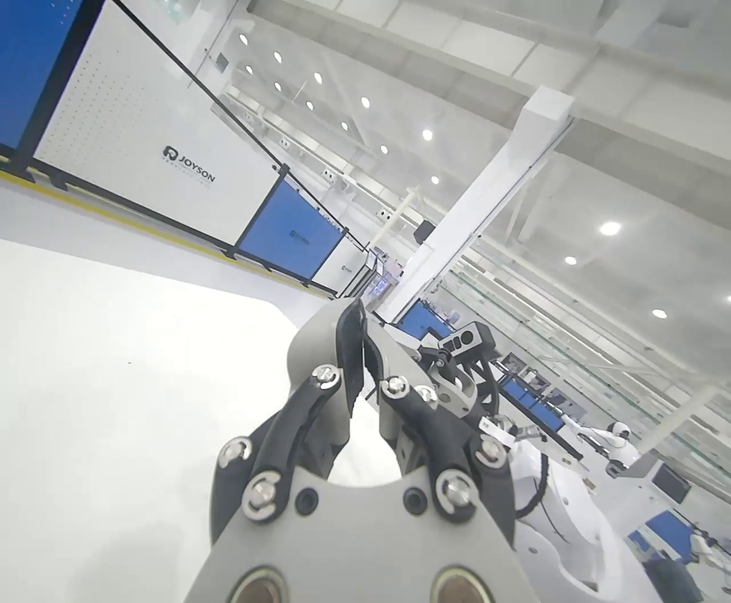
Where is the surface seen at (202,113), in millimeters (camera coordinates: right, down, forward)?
(-1097, -1430, 1774)

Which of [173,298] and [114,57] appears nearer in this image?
[173,298]

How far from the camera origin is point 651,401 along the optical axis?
13.710 feet

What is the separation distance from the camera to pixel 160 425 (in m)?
0.267

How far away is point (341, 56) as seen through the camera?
12.296 feet

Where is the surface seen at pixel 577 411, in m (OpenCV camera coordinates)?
(3.849, 1.640, 4.564)

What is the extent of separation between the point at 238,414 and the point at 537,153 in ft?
10.621

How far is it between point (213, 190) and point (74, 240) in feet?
3.470

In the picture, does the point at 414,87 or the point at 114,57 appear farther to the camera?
the point at 414,87

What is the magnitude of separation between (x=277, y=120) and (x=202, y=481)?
21.258 ft

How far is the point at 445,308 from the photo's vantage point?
5098 millimetres

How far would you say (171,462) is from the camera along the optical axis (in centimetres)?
24.5

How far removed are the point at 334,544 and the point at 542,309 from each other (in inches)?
227.01

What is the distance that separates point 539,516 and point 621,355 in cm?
590.7

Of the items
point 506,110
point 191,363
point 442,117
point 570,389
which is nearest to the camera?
point 191,363

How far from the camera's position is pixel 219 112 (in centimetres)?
187.5

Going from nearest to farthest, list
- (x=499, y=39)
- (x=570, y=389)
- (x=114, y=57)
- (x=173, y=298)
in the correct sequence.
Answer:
(x=173, y=298)
(x=114, y=57)
(x=499, y=39)
(x=570, y=389)

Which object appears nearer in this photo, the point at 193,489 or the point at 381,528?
the point at 381,528

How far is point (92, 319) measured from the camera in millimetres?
307

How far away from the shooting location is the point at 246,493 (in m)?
0.061

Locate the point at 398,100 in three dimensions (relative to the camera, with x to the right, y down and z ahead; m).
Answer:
(0.548, -3.113, 3.667)

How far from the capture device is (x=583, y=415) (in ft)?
14.917

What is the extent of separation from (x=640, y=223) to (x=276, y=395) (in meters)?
3.893
